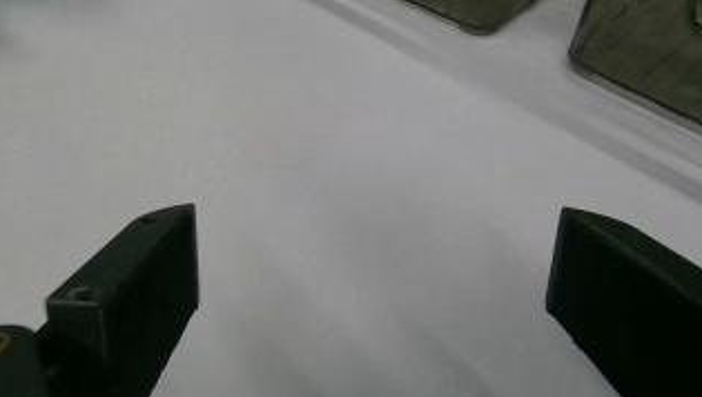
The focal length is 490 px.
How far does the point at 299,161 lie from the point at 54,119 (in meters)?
0.110

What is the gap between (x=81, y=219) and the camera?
0.161m

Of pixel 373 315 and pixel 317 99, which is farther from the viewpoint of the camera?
pixel 317 99

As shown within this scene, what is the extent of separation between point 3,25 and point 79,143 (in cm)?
12.3

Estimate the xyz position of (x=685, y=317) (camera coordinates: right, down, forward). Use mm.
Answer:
(46, 16, 68)

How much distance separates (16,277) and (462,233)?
5.55 inches

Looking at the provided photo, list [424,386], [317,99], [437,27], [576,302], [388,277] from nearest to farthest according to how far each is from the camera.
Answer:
1. [576,302]
2. [424,386]
3. [388,277]
4. [317,99]
5. [437,27]

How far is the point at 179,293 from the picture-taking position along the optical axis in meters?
0.085

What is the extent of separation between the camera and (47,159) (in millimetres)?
181

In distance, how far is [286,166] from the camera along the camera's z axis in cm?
17.3

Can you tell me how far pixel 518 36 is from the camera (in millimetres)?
216

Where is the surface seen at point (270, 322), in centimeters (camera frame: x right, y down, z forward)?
(-2.3, 3.5, 13.5)

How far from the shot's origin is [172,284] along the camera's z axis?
0.082 metres

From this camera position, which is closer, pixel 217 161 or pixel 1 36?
pixel 217 161

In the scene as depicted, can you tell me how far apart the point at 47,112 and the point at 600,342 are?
21.5 cm

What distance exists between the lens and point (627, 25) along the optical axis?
0.174 meters

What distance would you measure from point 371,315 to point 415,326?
0.041ft

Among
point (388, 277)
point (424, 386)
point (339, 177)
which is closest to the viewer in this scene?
point (424, 386)

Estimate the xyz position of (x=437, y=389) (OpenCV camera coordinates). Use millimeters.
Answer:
(21, 47, 122)

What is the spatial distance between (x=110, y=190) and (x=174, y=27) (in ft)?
0.347

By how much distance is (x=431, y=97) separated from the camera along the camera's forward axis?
19.3cm

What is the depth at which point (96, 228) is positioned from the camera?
15.8 cm

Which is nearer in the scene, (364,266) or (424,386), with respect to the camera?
(424,386)
